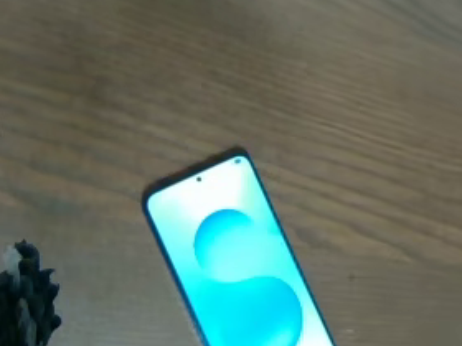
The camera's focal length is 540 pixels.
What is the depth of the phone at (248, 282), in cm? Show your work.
True span ≈ 7.3 cm
Endpoints: (189, 310), (296, 261)
Span in the image = √((296 − 189)² + (310 − 261)²) = 118 px
Distance from the camera = focal length × true span ÷ span in the image = 540 × 7.3 ÷ 118 = 33.4 cm
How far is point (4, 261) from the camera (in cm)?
27.8
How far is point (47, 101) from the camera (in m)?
0.309
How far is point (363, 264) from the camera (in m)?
0.387
